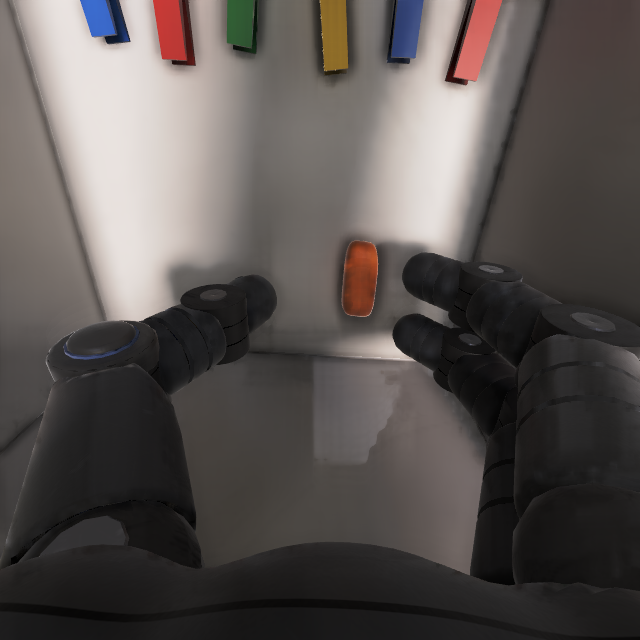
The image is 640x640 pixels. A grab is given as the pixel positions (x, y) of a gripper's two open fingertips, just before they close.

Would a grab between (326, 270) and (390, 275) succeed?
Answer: Yes

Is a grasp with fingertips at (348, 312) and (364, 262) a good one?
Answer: No

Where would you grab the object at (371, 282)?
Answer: [[322, 273], [392, 276]]

